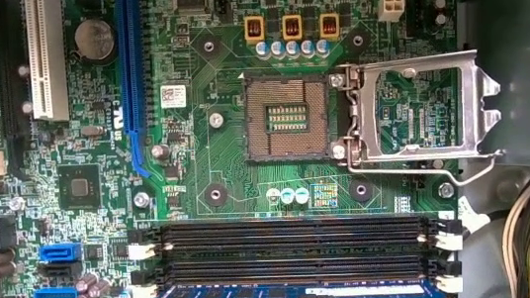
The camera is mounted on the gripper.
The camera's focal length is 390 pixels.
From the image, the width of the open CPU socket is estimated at 4 centimetres.
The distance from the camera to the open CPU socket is 20 centimetres.
